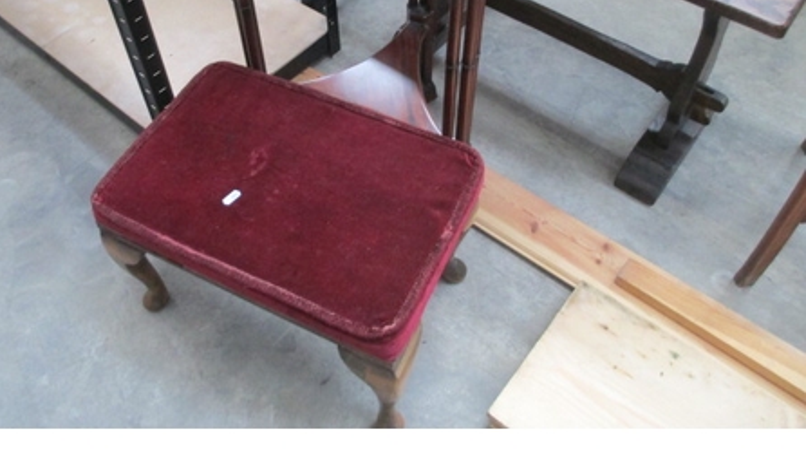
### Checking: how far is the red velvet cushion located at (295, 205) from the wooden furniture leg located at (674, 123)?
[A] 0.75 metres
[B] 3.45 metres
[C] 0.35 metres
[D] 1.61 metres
A

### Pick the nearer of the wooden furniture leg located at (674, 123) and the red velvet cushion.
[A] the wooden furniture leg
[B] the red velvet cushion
B

